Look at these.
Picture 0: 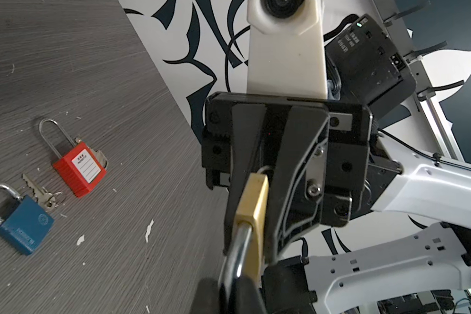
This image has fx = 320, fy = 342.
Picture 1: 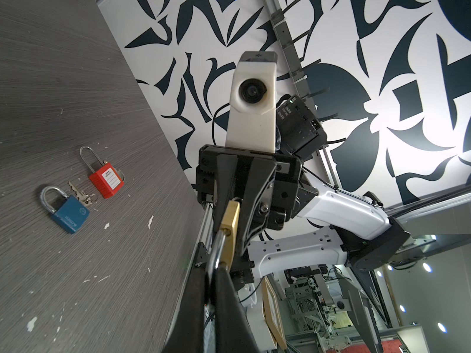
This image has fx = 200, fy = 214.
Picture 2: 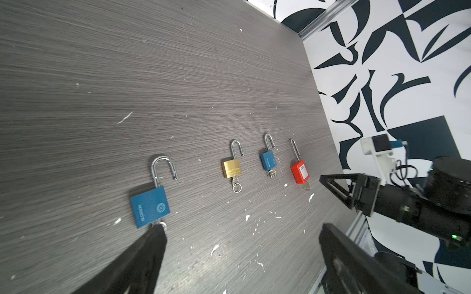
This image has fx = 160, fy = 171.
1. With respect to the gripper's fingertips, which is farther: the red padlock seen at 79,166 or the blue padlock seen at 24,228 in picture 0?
red padlock
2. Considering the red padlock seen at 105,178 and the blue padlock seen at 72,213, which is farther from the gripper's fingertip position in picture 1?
red padlock
